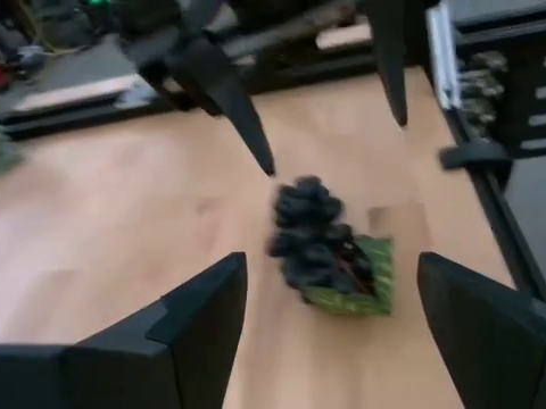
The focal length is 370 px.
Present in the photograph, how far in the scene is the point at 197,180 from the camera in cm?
42.9

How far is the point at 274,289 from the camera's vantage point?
0.958 ft

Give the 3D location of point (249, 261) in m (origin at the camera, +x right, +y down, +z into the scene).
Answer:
(-0.020, 0.050, 0.320)

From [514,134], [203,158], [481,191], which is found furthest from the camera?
[514,134]

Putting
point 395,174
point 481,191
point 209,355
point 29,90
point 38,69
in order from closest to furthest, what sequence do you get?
point 209,355, point 481,191, point 395,174, point 29,90, point 38,69

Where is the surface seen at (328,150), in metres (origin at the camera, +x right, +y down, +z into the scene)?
(0.061, -0.060, 0.404)

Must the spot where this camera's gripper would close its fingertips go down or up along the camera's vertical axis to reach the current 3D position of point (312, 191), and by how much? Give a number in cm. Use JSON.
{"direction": "up", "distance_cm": 3.0}

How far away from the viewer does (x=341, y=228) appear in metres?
0.274

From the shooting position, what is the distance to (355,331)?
0.249m

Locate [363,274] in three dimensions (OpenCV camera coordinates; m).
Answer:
(0.060, 0.046, 0.238)

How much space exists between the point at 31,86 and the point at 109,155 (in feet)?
13.310

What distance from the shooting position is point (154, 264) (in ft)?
1.146

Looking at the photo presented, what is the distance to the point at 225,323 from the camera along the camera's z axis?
8.8 cm

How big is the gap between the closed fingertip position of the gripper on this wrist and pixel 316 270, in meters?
0.143

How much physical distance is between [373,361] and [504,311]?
186 mm

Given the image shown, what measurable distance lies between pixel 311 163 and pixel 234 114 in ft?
0.668

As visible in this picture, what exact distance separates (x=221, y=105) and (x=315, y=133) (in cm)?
24.5

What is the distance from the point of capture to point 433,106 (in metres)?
0.413

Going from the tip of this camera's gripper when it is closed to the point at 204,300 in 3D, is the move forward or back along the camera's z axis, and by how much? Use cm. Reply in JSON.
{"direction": "back", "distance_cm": 3.3}

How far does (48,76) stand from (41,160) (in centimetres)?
405.8

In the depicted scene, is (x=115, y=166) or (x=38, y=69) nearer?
(x=115, y=166)

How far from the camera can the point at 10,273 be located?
39.6cm

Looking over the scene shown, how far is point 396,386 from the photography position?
21.7 cm

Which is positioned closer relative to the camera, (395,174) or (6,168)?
(395,174)

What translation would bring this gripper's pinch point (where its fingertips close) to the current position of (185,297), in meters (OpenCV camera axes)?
(-0.035, -0.001, -0.032)

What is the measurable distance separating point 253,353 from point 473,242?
185mm

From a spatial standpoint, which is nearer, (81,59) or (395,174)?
(395,174)
